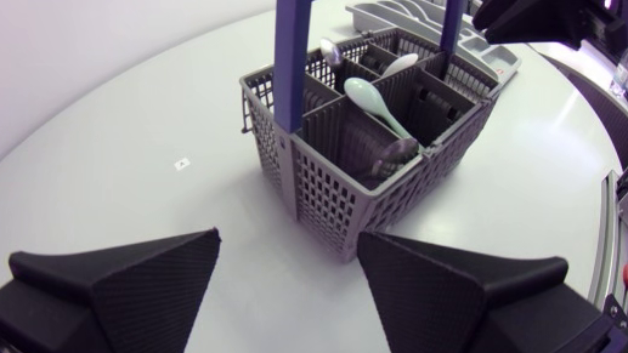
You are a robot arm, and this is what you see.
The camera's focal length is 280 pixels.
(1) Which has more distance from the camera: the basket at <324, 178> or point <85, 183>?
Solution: point <85, 183>
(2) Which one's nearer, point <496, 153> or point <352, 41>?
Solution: point <352, 41>
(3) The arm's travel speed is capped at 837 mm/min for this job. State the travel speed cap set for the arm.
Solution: 837 mm/min
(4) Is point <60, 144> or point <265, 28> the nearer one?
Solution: point <60, 144>
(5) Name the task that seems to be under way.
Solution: Sorting or unloading cutlery from a basket
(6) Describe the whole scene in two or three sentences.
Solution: A grey plastic basket with a blue handle frame stands on a white table, holding a few spoons in its divided compartments. Dark gripper fingers show at the bottom of the view, and a grey cutlery tray lies behind the basket. Another dark gripper-like part reaches in at the upper right.
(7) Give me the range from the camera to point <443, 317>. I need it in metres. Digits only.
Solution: 0.049
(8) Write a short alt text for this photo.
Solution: Robot gripper fingers in front of a grey cutlery basket holding spoons on a white table.
